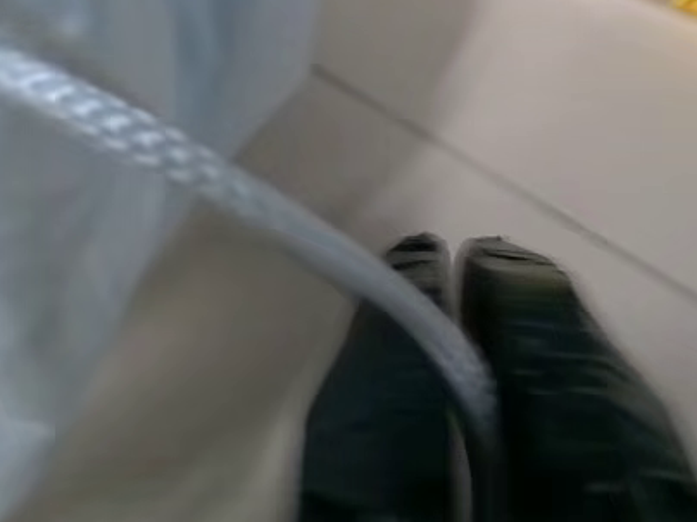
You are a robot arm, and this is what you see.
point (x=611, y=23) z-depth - 7.4 in
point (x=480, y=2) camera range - 7.2 in
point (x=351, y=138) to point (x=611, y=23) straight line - 3.7 in
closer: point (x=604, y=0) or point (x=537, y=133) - point (x=537, y=133)
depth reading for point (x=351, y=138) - 5.8 in
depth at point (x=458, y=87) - 6.4 in
